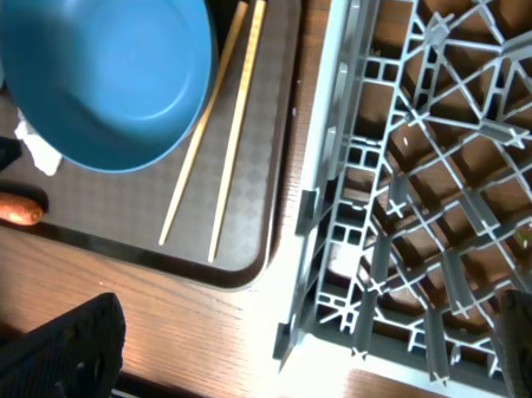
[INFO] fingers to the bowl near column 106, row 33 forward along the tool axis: 30.2 centimeters.
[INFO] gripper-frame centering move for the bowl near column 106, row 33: 18.0 centimeters left, 5.1 centimeters up.
